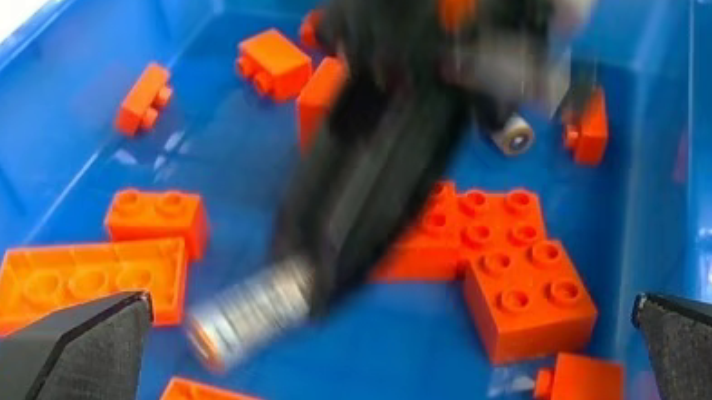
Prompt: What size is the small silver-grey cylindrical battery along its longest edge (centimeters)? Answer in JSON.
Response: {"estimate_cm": 3.4}

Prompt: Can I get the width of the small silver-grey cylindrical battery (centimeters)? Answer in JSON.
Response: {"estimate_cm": 1.6}

